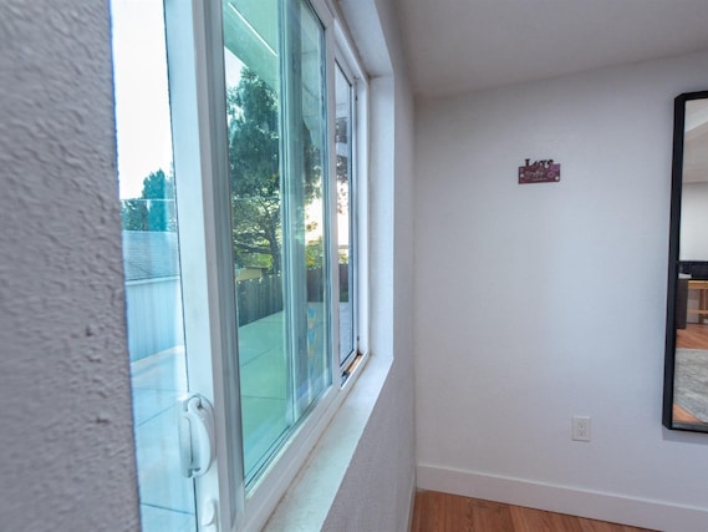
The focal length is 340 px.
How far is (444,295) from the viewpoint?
1.84 metres

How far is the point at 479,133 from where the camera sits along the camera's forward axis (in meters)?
1.73

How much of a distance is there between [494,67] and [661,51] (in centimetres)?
70

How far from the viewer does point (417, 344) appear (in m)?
1.89

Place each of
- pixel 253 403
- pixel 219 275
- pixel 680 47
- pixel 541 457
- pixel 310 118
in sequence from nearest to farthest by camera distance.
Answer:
pixel 219 275 < pixel 253 403 < pixel 310 118 < pixel 680 47 < pixel 541 457

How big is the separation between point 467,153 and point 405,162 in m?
0.49

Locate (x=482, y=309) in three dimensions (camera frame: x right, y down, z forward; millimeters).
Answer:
(681, 230, 1781)

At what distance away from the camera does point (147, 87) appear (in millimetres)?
373

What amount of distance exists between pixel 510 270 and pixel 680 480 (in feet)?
4.06

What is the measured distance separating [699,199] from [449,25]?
4.34 feet

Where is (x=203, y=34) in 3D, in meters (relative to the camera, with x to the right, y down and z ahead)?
(-0.18, -0.28, 0.42)

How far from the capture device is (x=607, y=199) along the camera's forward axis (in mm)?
1567

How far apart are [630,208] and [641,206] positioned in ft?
0.14

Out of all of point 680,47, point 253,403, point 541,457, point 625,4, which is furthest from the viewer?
point 541,457

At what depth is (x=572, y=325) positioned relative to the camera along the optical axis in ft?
5.42

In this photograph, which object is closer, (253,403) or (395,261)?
(253,403)

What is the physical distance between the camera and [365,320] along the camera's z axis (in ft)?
4.12

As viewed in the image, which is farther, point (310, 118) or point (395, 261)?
point (395, 261)

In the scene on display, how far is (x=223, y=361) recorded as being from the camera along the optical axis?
1.48ft

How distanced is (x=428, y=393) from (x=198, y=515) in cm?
162

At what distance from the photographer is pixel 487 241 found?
5.74 feet

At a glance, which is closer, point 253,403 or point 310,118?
point 253,403

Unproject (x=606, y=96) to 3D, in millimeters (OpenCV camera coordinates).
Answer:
(1186, -793, 1553)
